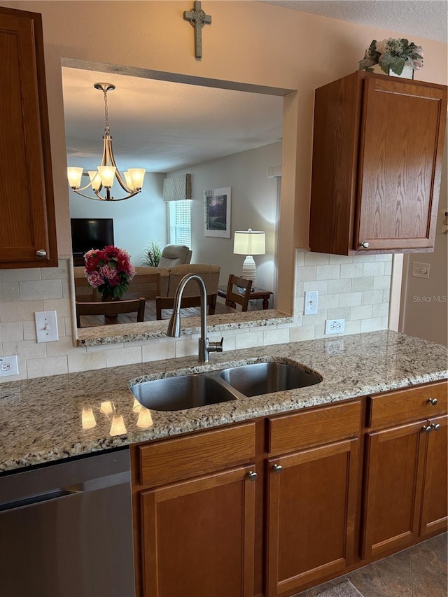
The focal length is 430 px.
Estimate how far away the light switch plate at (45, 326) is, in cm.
171.3
